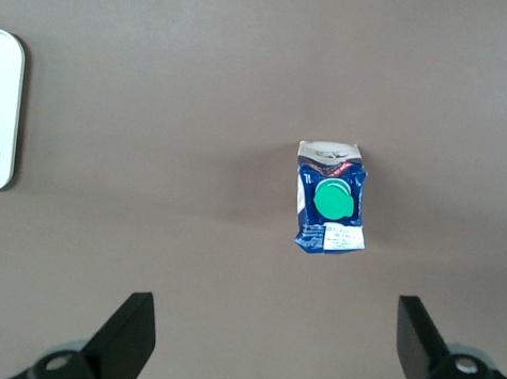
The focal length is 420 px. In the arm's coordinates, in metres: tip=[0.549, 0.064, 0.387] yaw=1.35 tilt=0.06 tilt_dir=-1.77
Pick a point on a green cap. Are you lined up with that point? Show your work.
Green cap: at (334, 202)
Spot straight below the gripper: (306, 197)
Error right in the picture: about 0.024 m
Error up in the picture: about -0.003 m
Picture right, in the arm's axes = (cos(yaw), sin(yaw)) = (cos(1.35), sin(1.35)) = (0.219, 0.976)
Picture up, in the arm's axes = (-sin(yaw), cos(yaw)) = (-0.976, 0.219)
Move = error right * picture right + error up * picture up = 0.024 * (0.219, 0.976) + (-0.003) * (-0.976, 0.219) = (0.008, 0.023) m
Target = tip + move = (0.549, 0.064) + (0.008, 0.023) = (0.557, 0.087) m
Distance to move = sqrt(0.008^2 + 0.023^2) = 0.024 m
Lined up (within 0.02 m)? 0.024 >= 0.02, so no
